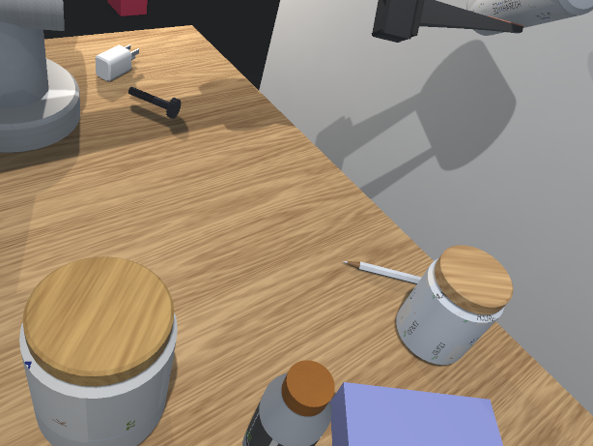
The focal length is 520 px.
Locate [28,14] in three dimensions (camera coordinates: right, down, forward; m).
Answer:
(-0.228, -0.177, 0.441)

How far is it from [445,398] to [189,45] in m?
0.58

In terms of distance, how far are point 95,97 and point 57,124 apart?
99mm

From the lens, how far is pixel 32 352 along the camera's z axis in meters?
0.27

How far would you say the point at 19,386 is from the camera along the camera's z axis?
1.185 ft

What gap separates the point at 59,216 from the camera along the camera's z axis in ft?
1.55

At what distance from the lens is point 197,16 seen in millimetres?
2367

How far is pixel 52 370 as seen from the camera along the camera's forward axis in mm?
265

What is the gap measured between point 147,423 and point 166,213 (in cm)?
22.6

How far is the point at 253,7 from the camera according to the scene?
8.497ft

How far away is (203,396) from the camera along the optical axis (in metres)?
0.39

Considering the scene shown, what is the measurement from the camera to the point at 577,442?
0.45 meters

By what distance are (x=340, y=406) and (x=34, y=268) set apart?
0.27 m

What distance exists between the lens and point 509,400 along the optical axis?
461 millimetres

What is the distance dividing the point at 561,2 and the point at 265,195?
32.5cm

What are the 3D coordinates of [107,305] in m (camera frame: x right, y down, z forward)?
(-0.107, 0.047, 0.293)

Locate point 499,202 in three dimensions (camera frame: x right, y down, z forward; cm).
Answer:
(26.5, -2.6, 67.7)
